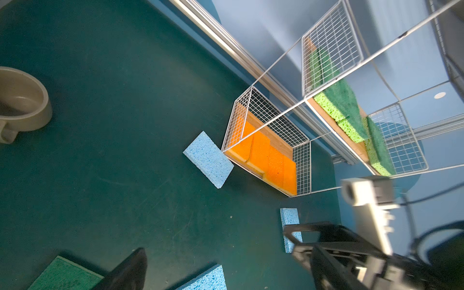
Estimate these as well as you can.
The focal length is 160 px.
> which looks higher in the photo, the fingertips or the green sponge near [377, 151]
The green sponge near [377, 151]
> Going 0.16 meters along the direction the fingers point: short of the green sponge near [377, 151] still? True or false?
True
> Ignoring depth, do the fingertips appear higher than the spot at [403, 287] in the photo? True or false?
True
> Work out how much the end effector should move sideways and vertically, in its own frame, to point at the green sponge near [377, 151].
Right by 0.296 meters and down by 0.053 meters
